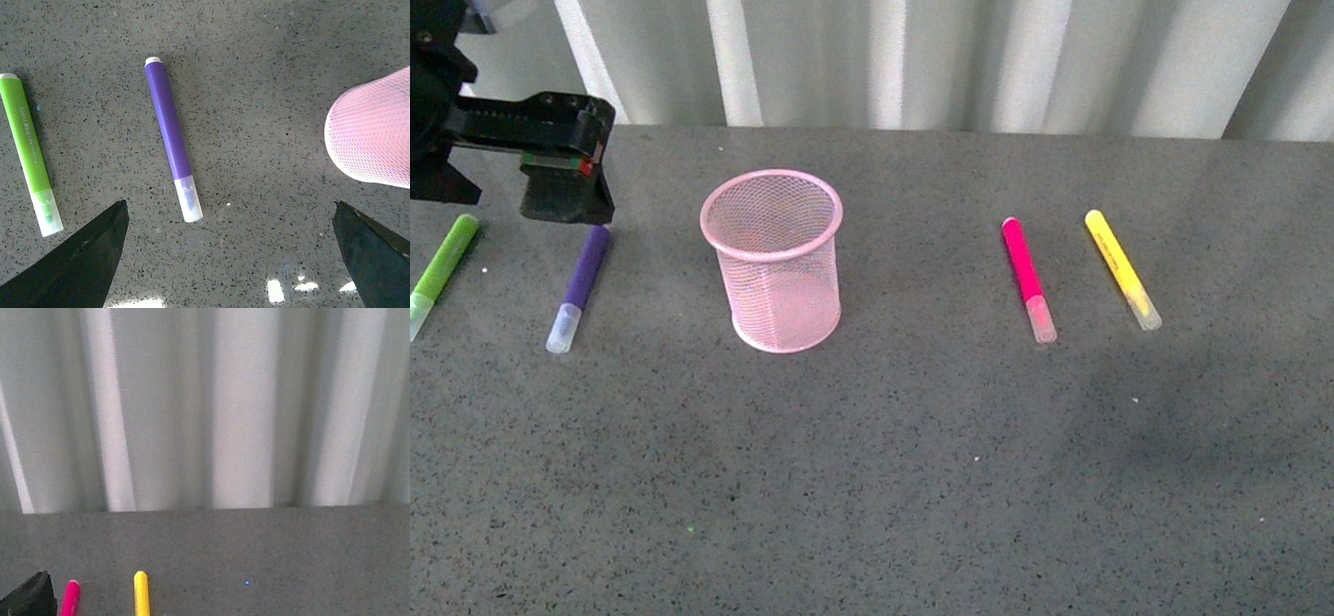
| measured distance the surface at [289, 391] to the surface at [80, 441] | 31.1cm |
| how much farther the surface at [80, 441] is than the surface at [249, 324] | 10.1cm |
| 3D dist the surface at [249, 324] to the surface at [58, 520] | 38.1cm |
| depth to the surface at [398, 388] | 63.3cm |
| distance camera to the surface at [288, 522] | 64.0cm |
